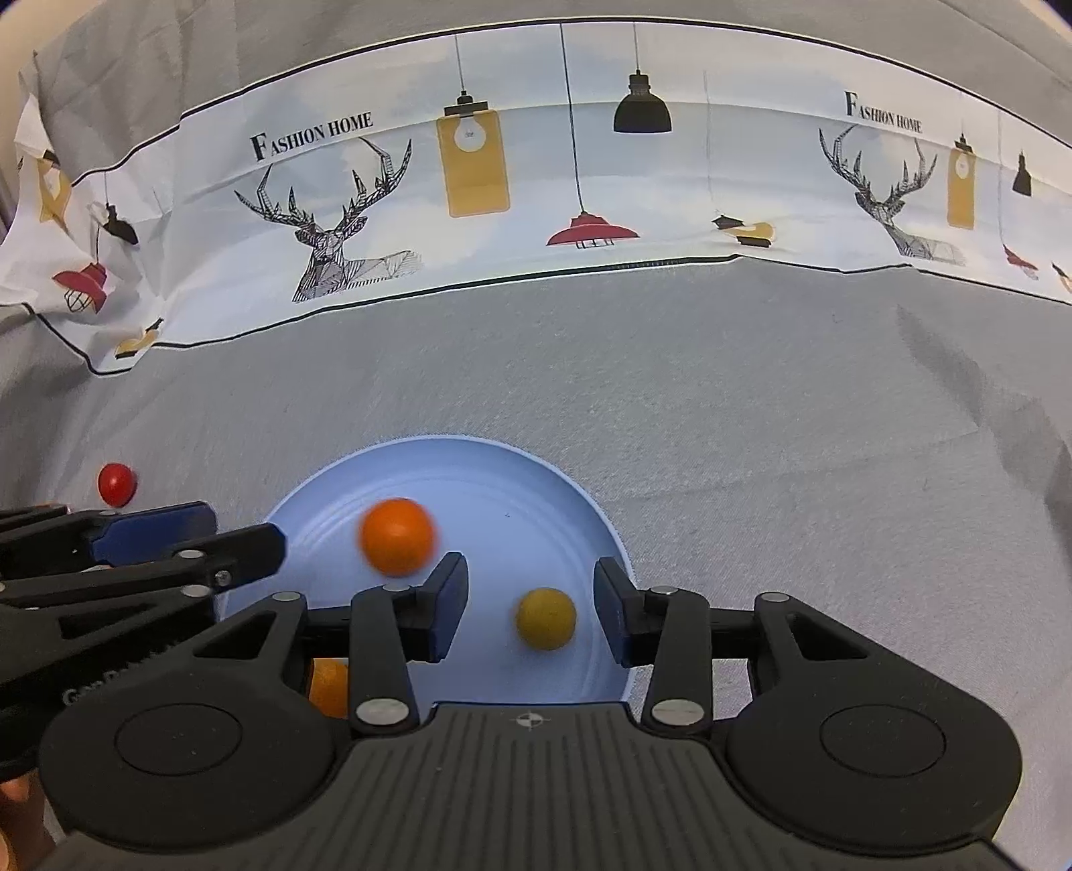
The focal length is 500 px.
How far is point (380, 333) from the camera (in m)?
0.36
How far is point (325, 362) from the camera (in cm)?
34.9
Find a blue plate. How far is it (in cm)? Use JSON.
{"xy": [522, 524], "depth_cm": 25.1}
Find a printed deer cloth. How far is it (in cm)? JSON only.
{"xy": [444, 161], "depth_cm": 43.0}
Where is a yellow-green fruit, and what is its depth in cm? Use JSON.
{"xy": [545, 618], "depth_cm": 20.2}
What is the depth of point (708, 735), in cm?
5.4
